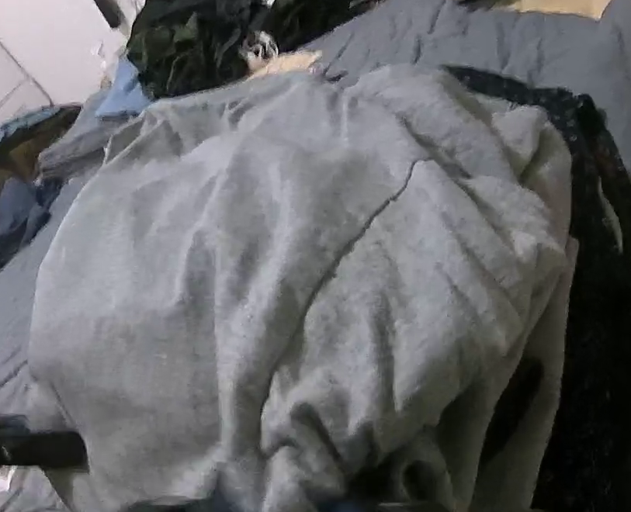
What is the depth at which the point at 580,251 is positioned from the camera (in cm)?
23.6

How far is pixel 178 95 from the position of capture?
1.06m

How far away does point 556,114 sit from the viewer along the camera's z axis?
0.30 m

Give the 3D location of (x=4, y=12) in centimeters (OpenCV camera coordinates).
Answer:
(-147.6, -125.0, 235.5)

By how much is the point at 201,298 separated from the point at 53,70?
2.88m

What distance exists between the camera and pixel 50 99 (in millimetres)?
2722

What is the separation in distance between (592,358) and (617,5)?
0.54 m

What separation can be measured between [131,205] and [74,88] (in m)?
2.77

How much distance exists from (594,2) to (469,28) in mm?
172

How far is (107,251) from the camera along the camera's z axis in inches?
7.89

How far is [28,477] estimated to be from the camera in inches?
19.18

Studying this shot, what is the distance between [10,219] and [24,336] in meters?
0.45

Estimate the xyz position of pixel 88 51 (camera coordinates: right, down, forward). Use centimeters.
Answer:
(-101.8, -97.3, 241.1)

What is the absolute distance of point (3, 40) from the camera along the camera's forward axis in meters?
2.50

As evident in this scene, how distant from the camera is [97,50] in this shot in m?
2.37

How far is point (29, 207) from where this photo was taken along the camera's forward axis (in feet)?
3.61

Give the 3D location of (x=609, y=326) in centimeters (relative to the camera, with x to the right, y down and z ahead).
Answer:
(12.6, 2.6, 22.4)

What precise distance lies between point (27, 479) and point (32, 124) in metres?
1.52
